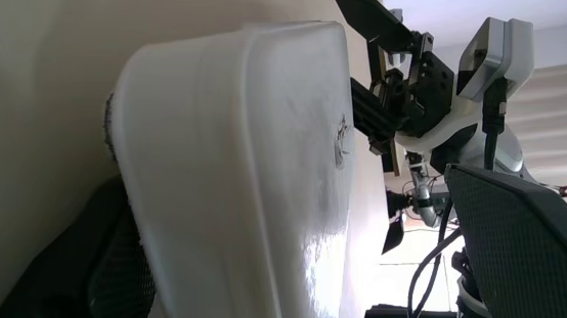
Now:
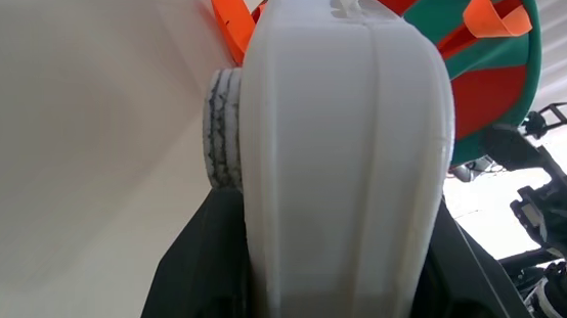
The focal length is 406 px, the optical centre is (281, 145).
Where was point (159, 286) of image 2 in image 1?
on the gripper
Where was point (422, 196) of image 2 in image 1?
moved
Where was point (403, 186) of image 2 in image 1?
moved
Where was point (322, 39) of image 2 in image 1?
moved
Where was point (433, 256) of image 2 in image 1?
on the gripper
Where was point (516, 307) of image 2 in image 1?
on the gripper
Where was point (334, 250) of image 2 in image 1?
moved
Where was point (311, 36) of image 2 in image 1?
moved
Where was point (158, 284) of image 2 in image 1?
on the gripper
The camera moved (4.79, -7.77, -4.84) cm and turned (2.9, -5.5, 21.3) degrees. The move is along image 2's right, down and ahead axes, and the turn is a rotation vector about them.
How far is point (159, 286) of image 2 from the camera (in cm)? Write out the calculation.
Match in image 1: it moves with the camera, so can't triangulate
Depth by eye ≈ 6.0 cm
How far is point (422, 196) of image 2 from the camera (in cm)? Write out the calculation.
Match in image 1: it moved, so can't triangulate
Depth by eye ≈ 5.7 cm
